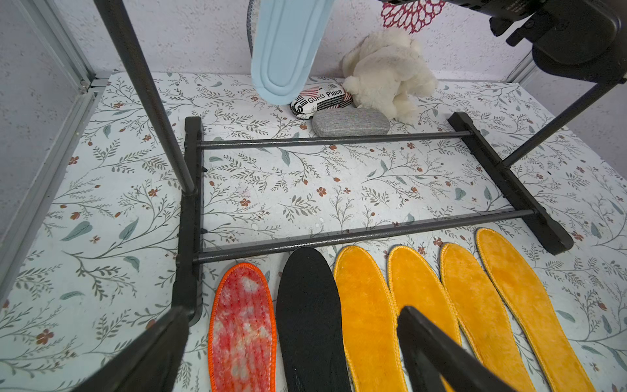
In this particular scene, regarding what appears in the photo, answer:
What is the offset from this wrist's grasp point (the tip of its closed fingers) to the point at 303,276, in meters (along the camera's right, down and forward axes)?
(0.006, 0.046, 0.178)

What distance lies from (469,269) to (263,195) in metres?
0.32

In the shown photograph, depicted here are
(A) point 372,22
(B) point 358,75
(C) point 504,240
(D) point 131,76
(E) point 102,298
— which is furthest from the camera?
(A) point 372,22

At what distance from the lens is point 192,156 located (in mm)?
342

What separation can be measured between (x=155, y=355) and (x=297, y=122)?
42.0cm

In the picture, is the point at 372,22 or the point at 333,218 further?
the point at 372,22

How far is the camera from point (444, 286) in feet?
0.98

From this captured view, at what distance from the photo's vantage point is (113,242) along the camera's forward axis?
283 millimetres

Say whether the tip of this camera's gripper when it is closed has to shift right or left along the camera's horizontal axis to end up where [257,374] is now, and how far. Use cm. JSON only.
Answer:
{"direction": "left", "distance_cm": 4.2}

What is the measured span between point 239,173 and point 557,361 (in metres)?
0.48

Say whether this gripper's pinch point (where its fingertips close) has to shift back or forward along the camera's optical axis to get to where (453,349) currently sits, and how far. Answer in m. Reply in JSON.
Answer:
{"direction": "back", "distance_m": 0.026}

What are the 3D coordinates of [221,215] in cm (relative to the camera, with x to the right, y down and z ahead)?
(-11.2, 2.9, 31.9)

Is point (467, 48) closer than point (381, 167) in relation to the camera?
No

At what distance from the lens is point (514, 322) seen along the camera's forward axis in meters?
0.29

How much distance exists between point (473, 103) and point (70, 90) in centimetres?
98.2

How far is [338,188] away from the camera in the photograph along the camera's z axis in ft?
1.20

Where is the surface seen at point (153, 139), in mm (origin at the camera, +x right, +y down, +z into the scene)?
(-253, -89, 382)

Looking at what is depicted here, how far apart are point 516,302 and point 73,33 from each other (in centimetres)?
87.6

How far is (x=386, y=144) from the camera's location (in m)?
0.43

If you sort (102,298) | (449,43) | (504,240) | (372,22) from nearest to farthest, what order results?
(102,298), (504,240), (372,22), (449,43)

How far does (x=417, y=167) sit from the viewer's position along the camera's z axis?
1.346ft

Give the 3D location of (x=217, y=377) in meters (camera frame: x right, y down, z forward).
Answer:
(-0.081, 0.172, 0.218)

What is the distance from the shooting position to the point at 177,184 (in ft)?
1.11

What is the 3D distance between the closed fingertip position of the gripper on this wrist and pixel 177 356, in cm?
4.6

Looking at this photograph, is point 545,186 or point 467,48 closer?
point 545,186

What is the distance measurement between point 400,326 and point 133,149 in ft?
1.43

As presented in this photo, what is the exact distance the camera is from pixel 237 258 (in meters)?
0.29
